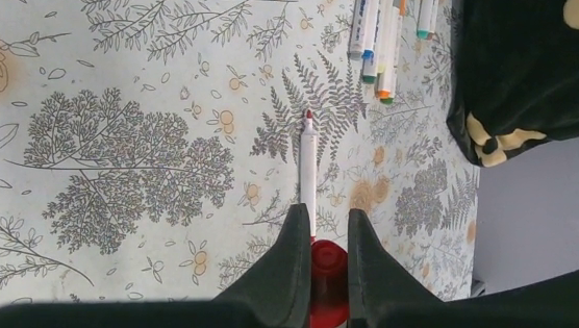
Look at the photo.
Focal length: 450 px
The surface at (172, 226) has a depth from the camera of 11.4 inches.
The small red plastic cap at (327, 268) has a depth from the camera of 5.0 inches.
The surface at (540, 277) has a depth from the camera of 29.1 inches.
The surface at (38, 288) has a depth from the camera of 9.3 inches.
